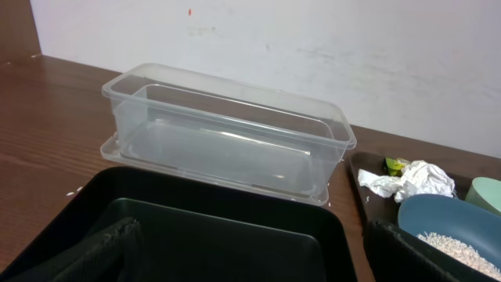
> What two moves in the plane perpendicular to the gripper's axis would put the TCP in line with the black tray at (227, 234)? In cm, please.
You'd move 2.7 centimetres left and 14.4 centimetres down.
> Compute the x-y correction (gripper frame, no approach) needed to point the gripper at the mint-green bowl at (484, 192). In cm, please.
You'd move 34.6 centimetres right and 16.1 centimetres down.
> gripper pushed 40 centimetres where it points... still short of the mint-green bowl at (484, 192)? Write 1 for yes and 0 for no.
0
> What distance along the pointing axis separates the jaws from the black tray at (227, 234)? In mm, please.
Approximately 137 millimetres.
